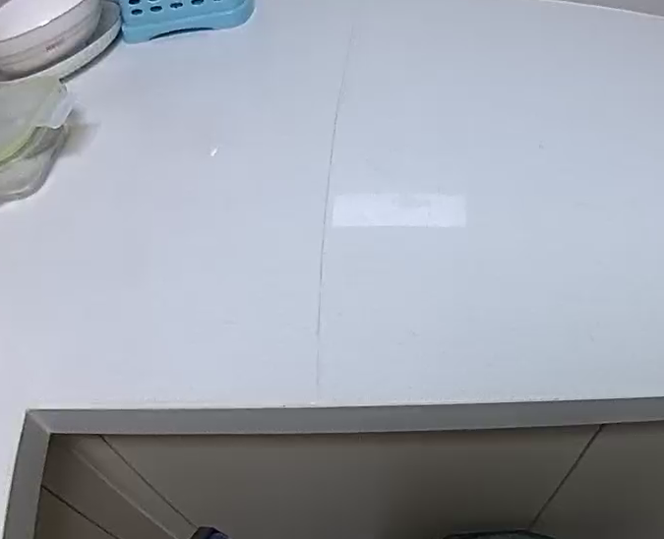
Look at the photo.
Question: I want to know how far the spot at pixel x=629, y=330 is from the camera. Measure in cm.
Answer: Estimated at 36.8 centimetres.

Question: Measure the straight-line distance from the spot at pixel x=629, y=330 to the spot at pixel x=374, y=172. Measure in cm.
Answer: Approximately 23.1 centimetres.

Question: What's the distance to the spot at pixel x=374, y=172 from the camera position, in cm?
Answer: 48.1 centimetres from the camera.

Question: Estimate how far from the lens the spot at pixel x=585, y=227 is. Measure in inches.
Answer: Roughly 16.9 inches.

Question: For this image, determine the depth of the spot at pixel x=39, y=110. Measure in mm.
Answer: Looks like 493 millimetres.

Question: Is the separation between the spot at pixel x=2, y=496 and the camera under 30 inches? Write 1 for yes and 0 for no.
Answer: 1

